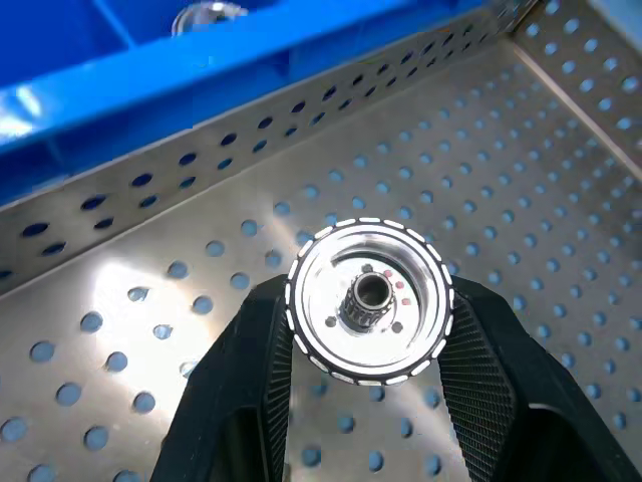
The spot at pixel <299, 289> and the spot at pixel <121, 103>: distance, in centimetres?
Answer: Around 6.4 centimetres, point to point.
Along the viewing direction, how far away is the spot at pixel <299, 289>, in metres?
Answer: Estimated at 0.085 metres.
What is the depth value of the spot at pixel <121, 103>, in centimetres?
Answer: 9.8 centimetres, roughly.
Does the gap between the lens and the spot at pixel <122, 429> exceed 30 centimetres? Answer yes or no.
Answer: No
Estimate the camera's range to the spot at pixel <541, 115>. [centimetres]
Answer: Depth: 25.4 centimetres.
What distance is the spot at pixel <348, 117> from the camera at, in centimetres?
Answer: Its depth is about 20.5 centimetres.
